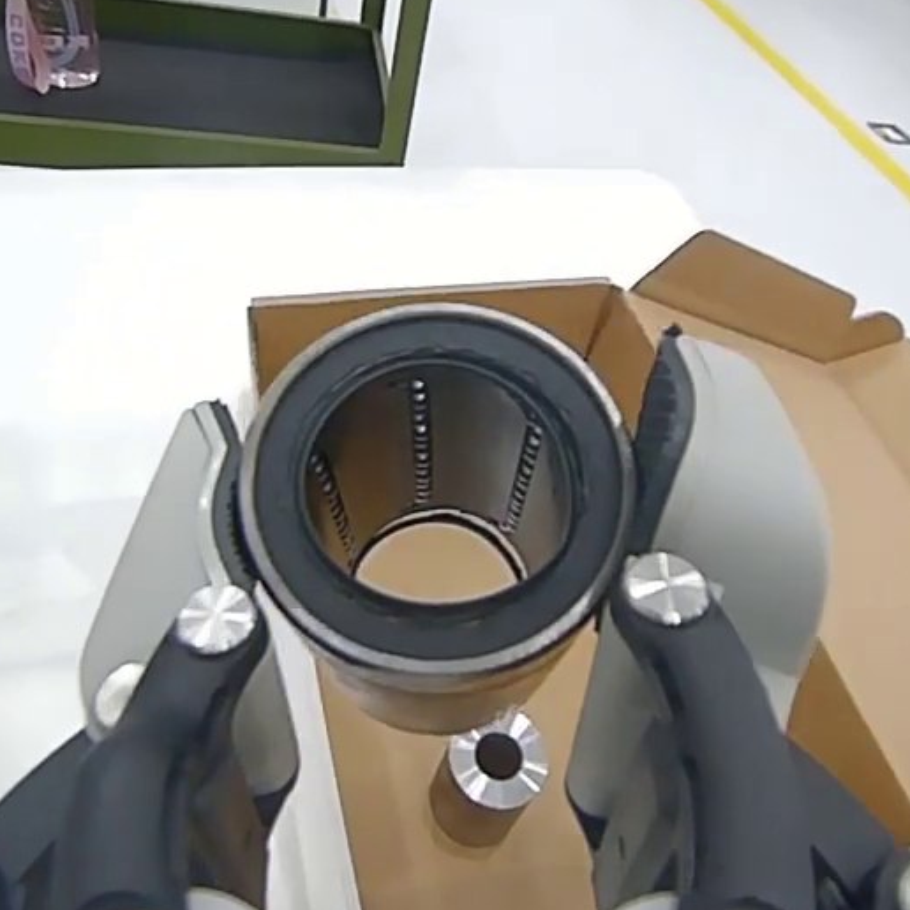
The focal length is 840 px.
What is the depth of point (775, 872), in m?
0.07
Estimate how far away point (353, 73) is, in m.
1.09
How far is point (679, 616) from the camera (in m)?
0.09
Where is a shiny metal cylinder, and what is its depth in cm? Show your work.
Position in the image: (494, 771)
Edge pixels: (441, 829), (533, 722)
Size in pixels = sqrt((533 - 441)^2 + (829 - 722)^2) = 141 px
Actual size ≈ 5.6 cm
Depth = focal length * actual size / size in pixels = 840 * 5.6 / 141 = 33.4 cm
